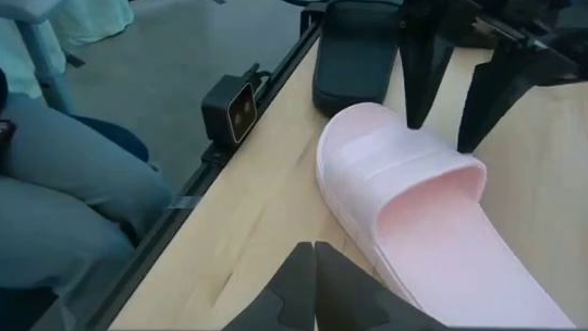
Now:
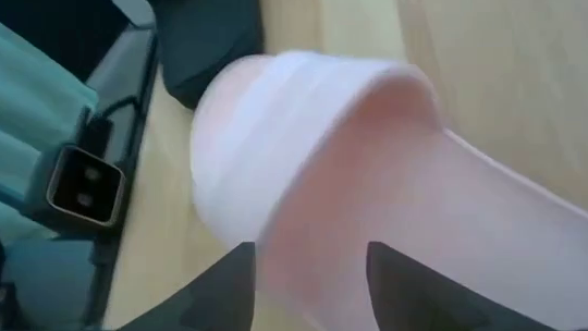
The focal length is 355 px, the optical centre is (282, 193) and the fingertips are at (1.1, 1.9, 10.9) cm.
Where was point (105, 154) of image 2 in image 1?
[252, 98]
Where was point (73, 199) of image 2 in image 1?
[234, 115]
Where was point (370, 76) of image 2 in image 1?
[471, 161]
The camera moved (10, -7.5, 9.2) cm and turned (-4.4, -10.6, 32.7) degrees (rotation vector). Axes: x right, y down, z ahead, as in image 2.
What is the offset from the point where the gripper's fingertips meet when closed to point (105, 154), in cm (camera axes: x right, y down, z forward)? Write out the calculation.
In image 1: (252, 98)
Lens distortion: small
With the camera's turn undone = (252, 98) rotated by (4.4, 10.6, -32.7) degrees = (260, 84)
Shift in x = 260 - 105 = 155 px
Pixels from centre = 260 - 282 = -22 px
Depth = (focal length · move right - pixels from centre · move ahead) / shift = (355 · 10 - (-22) · 9.2) / 155 = (3550 - (-202.4)) / 155 = 3752.4 / 155 = 24.2 cm
Right of the camera = (x - centre x) · depth / focal length = (105 - 282) · 24.2 / 355 = -12.1 cm
Down from the camera = (y - centre y) · depth / focal length = (154 - 193) · 24.2 / 355 = -2.7 cm
From the fingertips = (right, down, depth) - fingertips = (-12.1, -2.7, 24.2) - (1.1, 1.9, 10.9) = (-13.2, -4.6, 13.3) cm
Would closing now pinch that exact spot? no
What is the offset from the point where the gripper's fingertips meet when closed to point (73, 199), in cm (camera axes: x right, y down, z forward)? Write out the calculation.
In image 1: (234, 115)
Lens distortion: small
With the camera's turn undone = (234, 115) rotated by (4.4, 10.6, -32.7) degrees = (254, 109)
Shift in x = 254 - 73 = 181 px
Pixels from centre = 254 - 282 = -28 px
Depth = (focal length · move right - pixels from centre · move ahead) / shift = (355 · 10 - (-28) · 9.2) / 181 = (3550 - (-257.6)) / 181 = 3807.6 / 181 = 21.0 cm
Right of the camera = (x - centre x) · depth / focal length = (73 - 282) · 21.0 / 355 = -12.4 cm
Down from the camera = (y - centre y) · depth / focal length = (199 - 193) · 21.0 / 355 = 0.4 cm
From the fingertips = (right, down, depth) - fingertips = (-12.4, 0.4, 21.0) - (1.1, 1.9, 10.9) = (-13.5, -1.5, 10.1) cm
Would closing now pinch that exact spot? no
